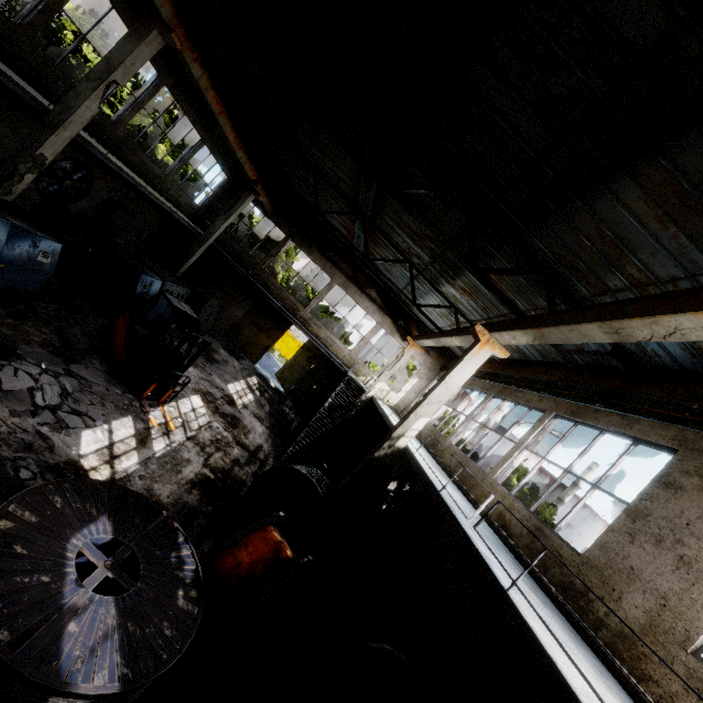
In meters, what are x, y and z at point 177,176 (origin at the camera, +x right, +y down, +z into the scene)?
(-14.46, -14.56, 29.20)

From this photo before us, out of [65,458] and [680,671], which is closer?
[680,671]

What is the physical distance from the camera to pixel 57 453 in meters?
6.16

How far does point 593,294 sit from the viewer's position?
7.96 metres

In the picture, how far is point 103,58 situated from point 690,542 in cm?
1608

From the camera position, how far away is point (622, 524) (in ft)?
20.2

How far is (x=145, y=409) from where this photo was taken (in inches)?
364

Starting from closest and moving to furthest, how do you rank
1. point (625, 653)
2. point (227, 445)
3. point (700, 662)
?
1. point (700, 662)
2. point (625, 653)
3. point (227, 445)

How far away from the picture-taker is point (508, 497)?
8961 mm

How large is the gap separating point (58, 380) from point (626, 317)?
1033cm

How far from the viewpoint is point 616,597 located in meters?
5.39

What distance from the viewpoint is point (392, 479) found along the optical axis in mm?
15695

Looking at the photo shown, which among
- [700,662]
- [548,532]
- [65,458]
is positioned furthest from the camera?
[548,532]

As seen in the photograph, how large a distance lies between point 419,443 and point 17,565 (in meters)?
14.1

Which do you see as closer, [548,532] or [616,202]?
[616,202]

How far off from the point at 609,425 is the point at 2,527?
402 inches

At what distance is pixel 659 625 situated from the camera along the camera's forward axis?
474cm

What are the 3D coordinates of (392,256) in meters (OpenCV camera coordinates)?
(1.99, -4.60, 17.00)

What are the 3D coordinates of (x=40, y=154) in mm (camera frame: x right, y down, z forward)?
(-8285, -5246, 9352)

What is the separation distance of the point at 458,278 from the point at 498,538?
861 cm

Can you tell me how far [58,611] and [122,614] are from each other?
51 centimetres

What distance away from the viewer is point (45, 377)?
23.1 ft
